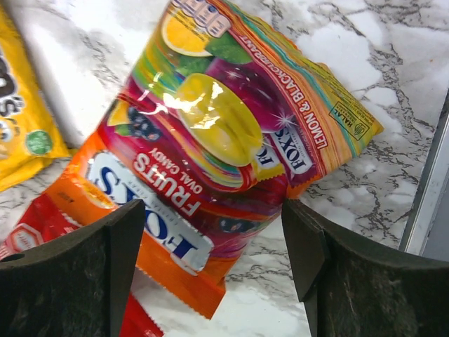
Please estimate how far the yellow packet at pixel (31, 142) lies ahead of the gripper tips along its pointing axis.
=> 1.7 inches
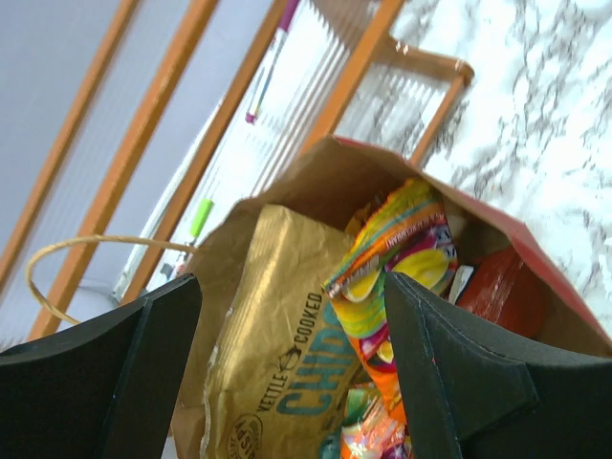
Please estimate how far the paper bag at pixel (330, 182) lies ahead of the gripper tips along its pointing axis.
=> 4.7 inches
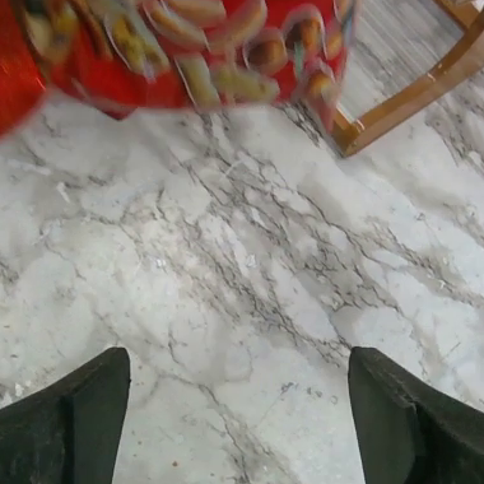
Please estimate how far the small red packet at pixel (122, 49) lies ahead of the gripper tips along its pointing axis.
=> 1.6 inches
